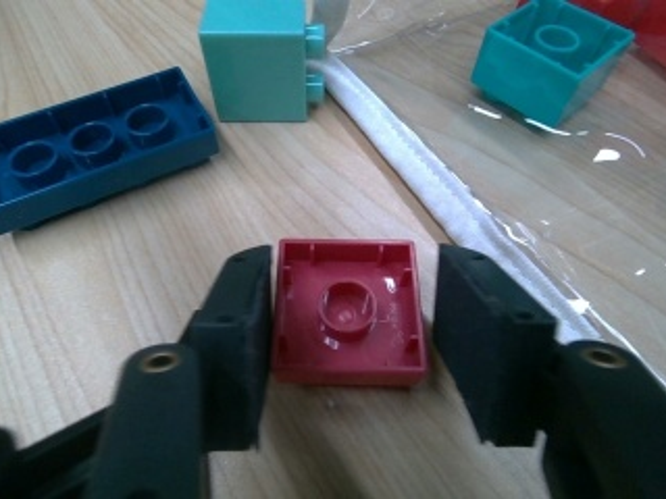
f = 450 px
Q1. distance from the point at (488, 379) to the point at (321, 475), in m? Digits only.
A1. 0.042

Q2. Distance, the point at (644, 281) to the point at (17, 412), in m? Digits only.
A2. 0.154

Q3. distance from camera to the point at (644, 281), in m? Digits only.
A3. 0.119

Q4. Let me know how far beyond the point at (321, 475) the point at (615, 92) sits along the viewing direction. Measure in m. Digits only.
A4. 0.065

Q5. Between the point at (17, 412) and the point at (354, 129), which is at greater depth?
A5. point at (354, 129)

